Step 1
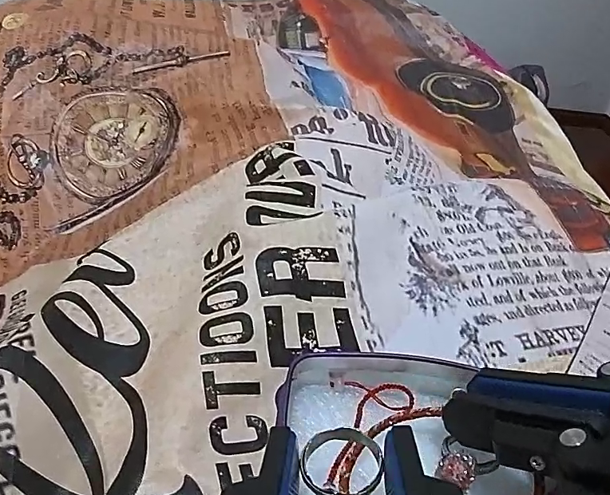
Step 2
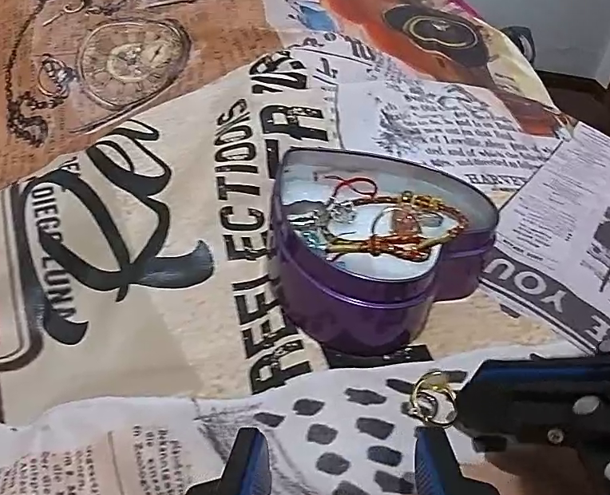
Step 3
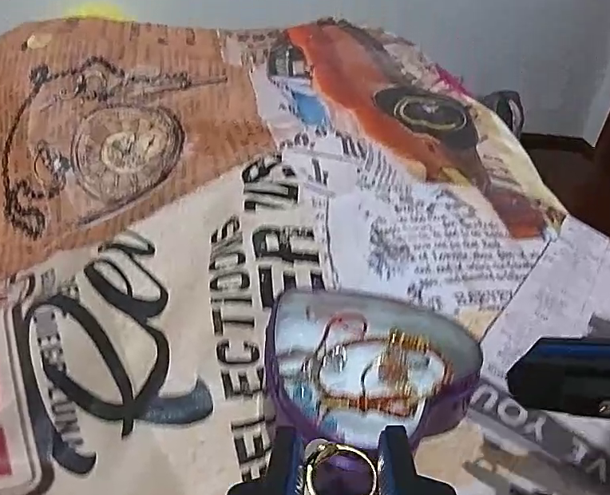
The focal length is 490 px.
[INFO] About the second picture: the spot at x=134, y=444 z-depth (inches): 5.3
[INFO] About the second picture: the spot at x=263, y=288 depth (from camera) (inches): 8.2
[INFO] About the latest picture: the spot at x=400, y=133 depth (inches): 25.6
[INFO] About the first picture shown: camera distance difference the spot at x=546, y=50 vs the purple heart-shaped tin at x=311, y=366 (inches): 57.2
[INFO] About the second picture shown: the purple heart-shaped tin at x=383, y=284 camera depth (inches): 6.2
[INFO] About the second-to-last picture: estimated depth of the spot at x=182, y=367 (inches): 6.9
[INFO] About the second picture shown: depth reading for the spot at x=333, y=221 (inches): 8.0
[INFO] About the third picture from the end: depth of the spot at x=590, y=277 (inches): 10.1
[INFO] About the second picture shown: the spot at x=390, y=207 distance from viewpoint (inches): 8.4
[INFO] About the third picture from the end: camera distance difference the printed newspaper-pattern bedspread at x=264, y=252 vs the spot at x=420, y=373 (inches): 2.4
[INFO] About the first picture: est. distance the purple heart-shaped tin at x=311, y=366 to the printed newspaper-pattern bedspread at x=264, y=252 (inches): 3.0
